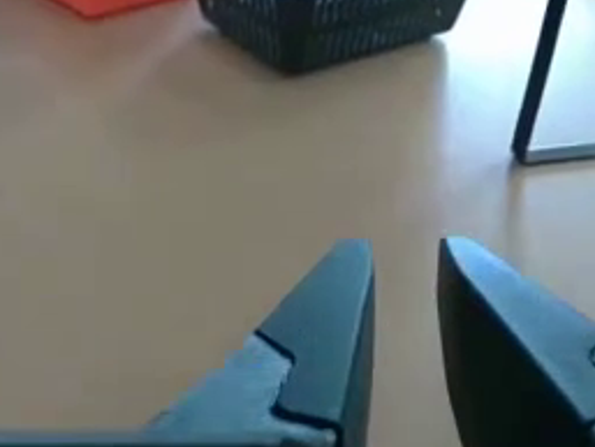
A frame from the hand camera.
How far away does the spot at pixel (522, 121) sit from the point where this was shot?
About 32.9 centimetres.
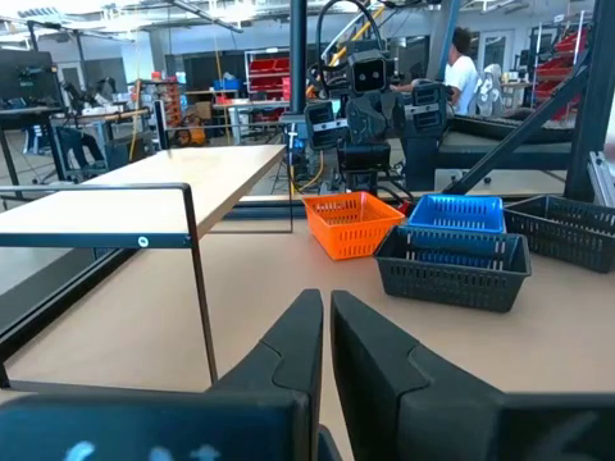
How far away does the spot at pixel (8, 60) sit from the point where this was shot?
About 288.3 centimetres.
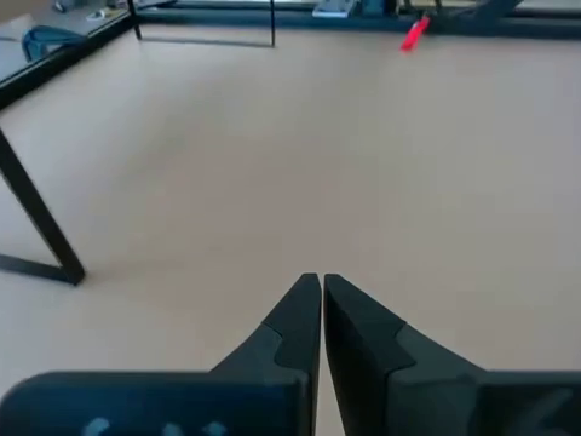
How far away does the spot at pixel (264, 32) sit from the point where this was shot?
About 54.6 centimetres.
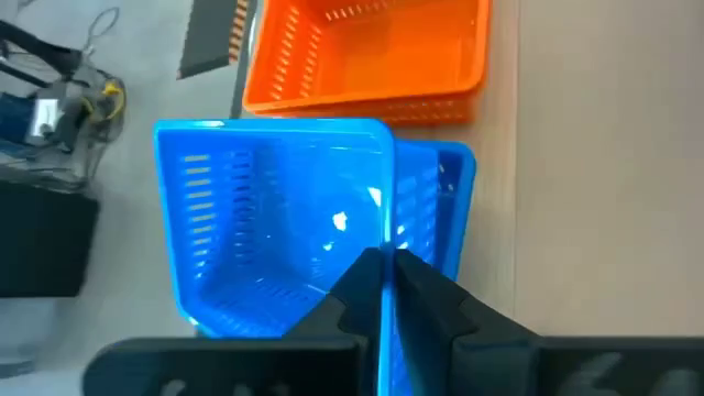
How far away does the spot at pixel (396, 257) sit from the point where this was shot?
About 9.7 centimetres.
